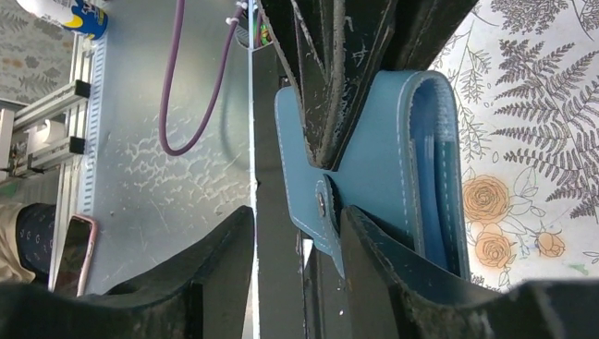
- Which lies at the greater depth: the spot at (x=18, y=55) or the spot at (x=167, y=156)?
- The spot at (x=18, y=55)
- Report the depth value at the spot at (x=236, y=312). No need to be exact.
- 0.10 metres
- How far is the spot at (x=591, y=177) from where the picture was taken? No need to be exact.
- 0.29 metres
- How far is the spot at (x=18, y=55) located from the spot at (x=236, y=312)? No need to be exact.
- 2.27 metres
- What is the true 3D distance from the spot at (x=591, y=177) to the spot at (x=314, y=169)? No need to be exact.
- 0.24 metres
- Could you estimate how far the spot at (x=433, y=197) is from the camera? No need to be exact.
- 0.11 metres
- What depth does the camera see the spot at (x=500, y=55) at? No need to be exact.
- 0.34 metres
